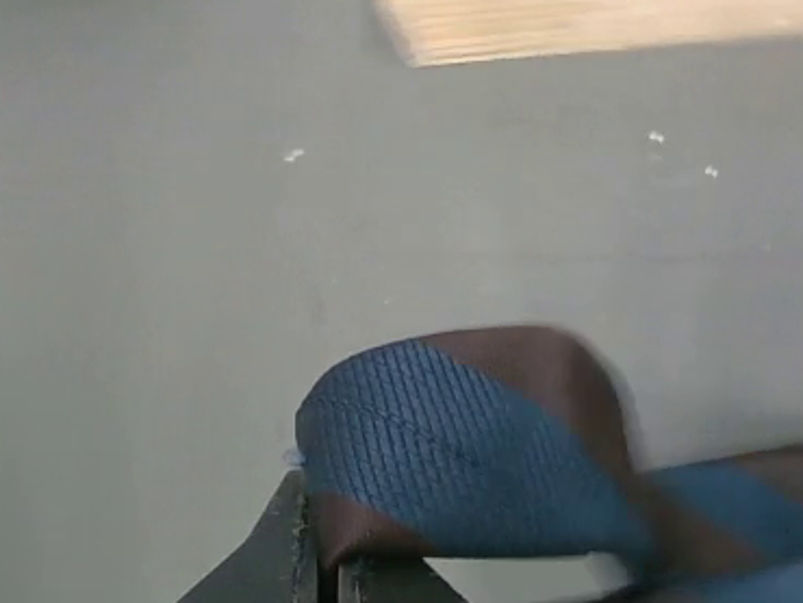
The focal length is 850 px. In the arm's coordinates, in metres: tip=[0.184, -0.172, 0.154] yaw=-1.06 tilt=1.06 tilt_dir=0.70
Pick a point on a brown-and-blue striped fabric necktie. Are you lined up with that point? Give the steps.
Brown-and-blue striped fabric necktie: at (461, 445)
Spot straight below the gripper: (474, 503)
Offset right in the picture ≈ 0.028 m
Offset up in the picture ≈ 0.006 m
Picture right, in the arm's axes = (cos(yaw), sin(yaw)) = (cos(-1.06), sin(-1.06)) = (0.489, -0.872)
Picture up, in the arm's axes = (-sin(yaw), cos(yaw)) = (0.872, 0.489)
Move = offset right × picture right + offset up × picture up = 0.028 × (0.489, -0.872) + 0.006 × (0.872, 0.489) = (0.019, -0.021) m
Goal = tip + move = (0.184, -0.172) + (0.019, -0.021) = (0.203, -0.193) m
Length of the move = √(0.019² + (-0.021)²) = 0.028 m
Lined up (within 0.02 m)? 0.028 ≥ 0.02, so no
